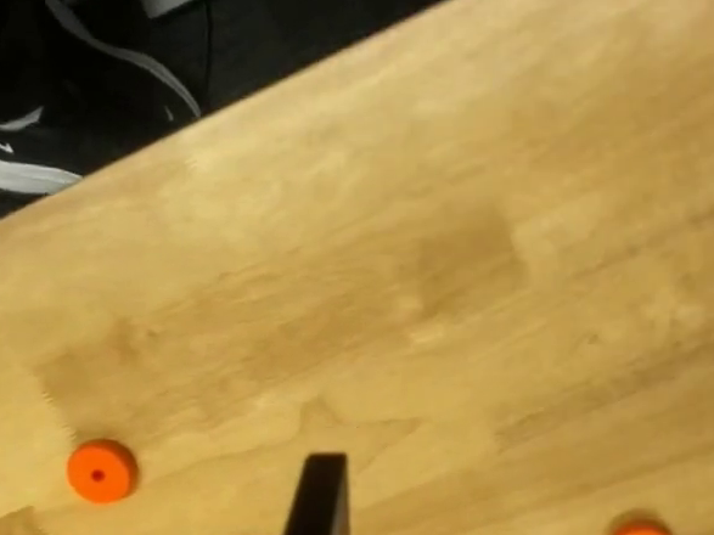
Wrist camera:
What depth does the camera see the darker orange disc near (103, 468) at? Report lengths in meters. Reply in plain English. I'd say 0.498 m.
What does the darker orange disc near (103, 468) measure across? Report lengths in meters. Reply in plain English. Around 0.039 m across.
